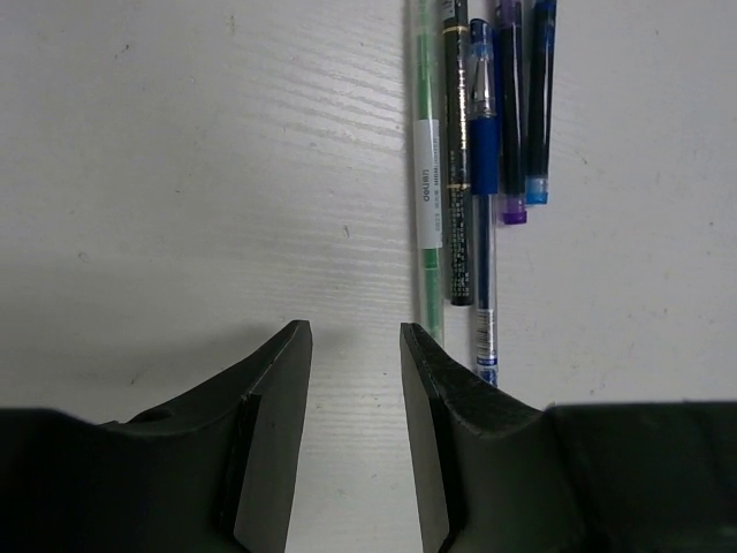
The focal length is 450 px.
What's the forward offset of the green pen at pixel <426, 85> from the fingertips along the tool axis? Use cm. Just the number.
8.0
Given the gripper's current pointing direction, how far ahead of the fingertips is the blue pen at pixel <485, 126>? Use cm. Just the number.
7.4
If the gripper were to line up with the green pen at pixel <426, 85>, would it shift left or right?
right
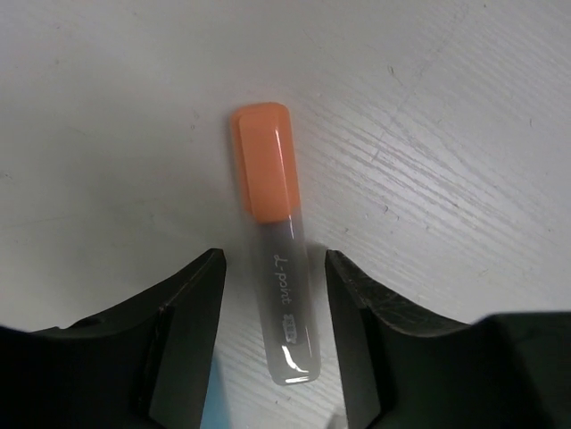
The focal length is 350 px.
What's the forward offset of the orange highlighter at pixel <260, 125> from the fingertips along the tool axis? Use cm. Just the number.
3.0
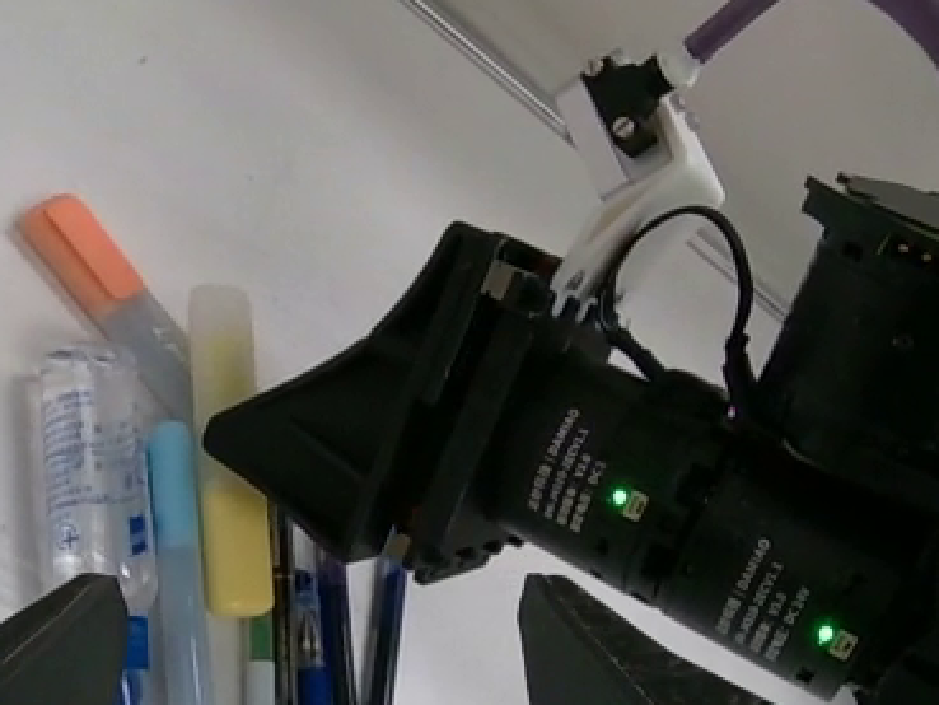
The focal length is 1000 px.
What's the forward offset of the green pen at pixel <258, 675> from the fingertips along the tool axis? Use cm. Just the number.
8.4
